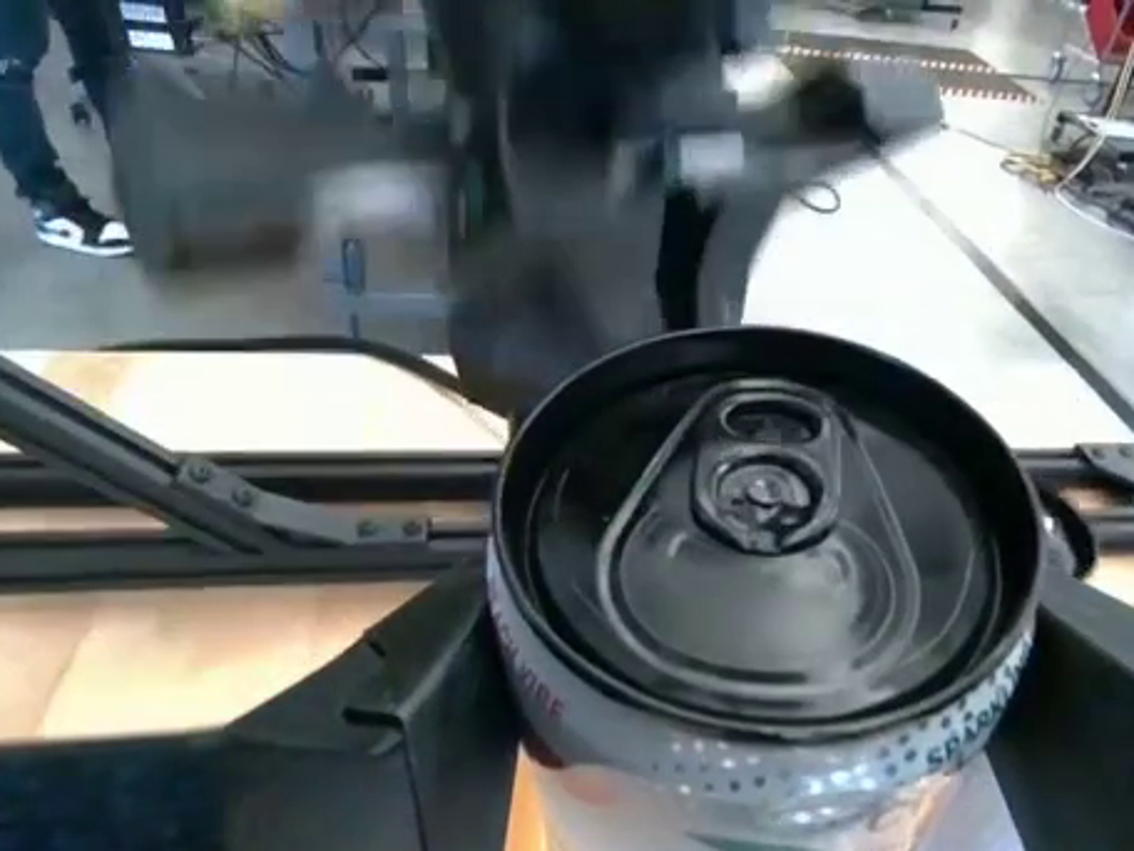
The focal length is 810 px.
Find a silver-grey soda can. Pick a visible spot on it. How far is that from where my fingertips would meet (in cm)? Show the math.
Where the fingertips would meet: pixel (761, 582), depth ≈ 10.9 cm
Silver-grey soda can: pixel (767, 548), depth ≈ 8.1 cm
Forward = object depth - fingertip depth = 8.1 - 10.9 = -2.8 cm
Right of the fingertips ≈ -0.2 cm
Down from the fingertips ≈ -0.8 cm
Straight-line distance = √(forward² + right² + down²) = √((-2.8)² + (-0.2)² + (-0.8)²) = 2.9 cm
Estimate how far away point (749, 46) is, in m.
0.169
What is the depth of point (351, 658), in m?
0.070
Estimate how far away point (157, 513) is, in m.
0.349
